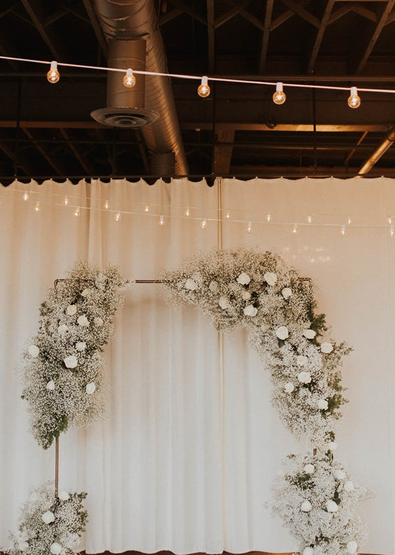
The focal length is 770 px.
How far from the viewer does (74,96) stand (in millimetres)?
7685

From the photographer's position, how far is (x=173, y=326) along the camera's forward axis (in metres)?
7.14

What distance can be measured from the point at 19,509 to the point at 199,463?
5.48 feet

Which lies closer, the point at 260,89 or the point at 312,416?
the point at 312,416

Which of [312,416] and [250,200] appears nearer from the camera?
[312,416]

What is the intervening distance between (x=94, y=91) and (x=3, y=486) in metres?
3.91

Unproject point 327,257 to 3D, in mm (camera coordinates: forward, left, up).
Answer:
(7291, -1222, 186)

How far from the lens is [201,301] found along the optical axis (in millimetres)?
6665

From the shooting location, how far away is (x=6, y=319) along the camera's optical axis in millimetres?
7166

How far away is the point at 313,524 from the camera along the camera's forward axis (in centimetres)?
593

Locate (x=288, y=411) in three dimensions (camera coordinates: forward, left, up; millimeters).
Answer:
(6329, -746, -1093)

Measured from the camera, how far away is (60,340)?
6.38m

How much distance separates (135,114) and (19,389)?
122 inches

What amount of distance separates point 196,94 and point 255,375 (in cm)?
292

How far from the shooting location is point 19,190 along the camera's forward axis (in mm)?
7307

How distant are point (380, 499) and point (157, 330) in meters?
2.52

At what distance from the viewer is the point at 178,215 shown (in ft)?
23.9

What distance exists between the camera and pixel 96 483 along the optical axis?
22.8 ft

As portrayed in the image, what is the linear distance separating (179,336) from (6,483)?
6.81ft

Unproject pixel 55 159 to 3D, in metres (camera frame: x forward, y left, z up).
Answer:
(10.21, 1.91, 1.58)
